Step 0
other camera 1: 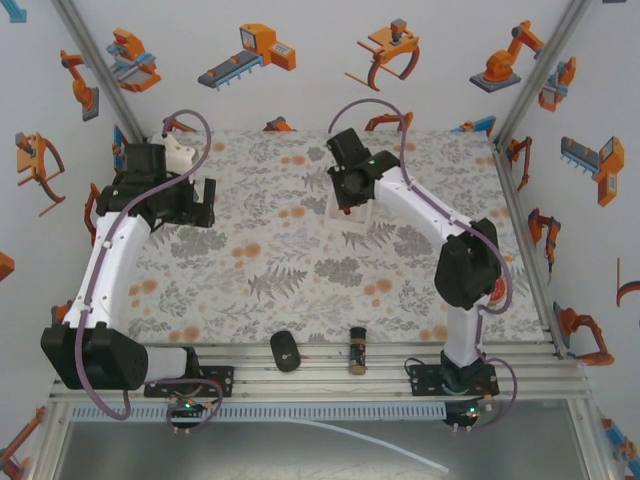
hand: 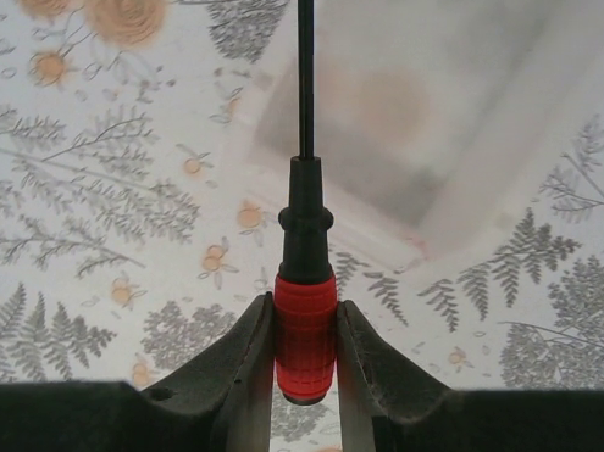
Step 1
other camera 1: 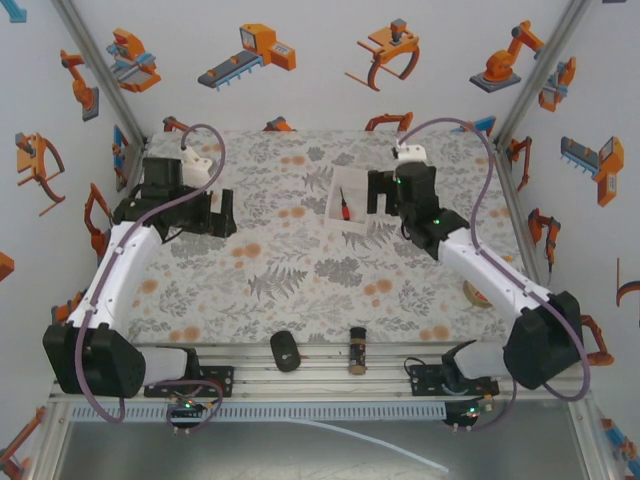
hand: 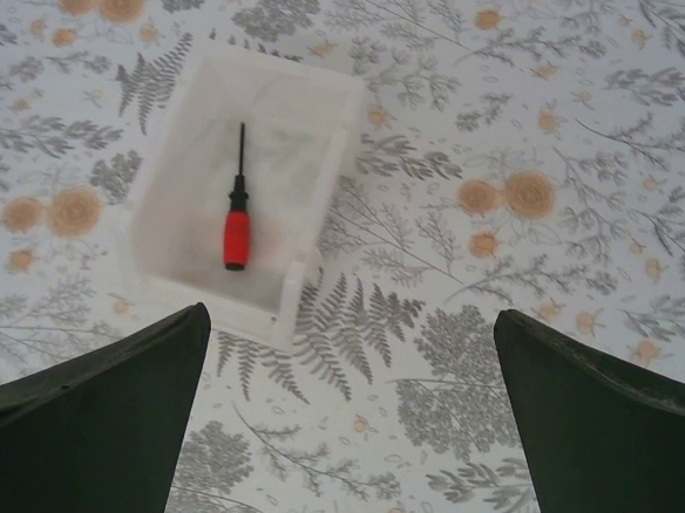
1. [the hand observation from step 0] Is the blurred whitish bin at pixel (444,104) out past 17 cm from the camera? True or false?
True
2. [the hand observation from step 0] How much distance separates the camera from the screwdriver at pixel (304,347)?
Approx. 13.5 cm
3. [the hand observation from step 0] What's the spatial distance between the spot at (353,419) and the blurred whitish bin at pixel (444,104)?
Approx. 20.8 cm
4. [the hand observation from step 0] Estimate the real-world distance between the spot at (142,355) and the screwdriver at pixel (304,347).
Approx. 20.6 cm
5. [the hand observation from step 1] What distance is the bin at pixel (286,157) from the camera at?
Approx. 37.0 cm
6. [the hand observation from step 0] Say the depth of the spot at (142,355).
Approx. 30.7 cm
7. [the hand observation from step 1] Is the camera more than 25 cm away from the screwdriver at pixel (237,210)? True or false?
True
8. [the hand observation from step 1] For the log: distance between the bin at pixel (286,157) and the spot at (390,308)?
Approx. 14.6 cm
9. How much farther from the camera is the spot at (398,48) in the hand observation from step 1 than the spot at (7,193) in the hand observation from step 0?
10.9 cm
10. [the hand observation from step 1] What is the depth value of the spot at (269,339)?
Approx. 30.3 cm
